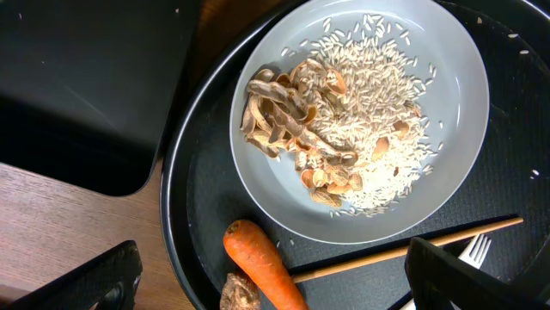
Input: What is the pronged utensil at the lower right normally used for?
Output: A fork is normally used for picking up and eating food.
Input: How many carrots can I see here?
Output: Just one.
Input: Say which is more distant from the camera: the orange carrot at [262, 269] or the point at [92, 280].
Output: The orange carrot at [262, 269]
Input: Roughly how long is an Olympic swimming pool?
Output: An Olympic swimming pool is 50 metres long.
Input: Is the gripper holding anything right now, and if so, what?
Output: No, it isn't holding anything.
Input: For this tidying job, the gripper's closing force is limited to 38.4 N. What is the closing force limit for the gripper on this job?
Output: The gripper's closing force is limited to 38.4 N.
